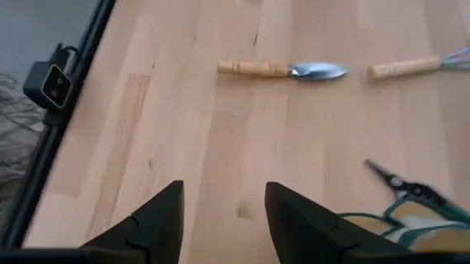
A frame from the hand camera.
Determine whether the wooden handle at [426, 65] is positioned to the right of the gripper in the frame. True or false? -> true
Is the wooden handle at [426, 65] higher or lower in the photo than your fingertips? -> higher
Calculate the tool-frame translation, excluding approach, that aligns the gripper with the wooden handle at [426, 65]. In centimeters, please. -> right 27.8 cm / up 3.7 cm
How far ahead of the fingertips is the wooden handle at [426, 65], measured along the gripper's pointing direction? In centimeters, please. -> 26.8 cm
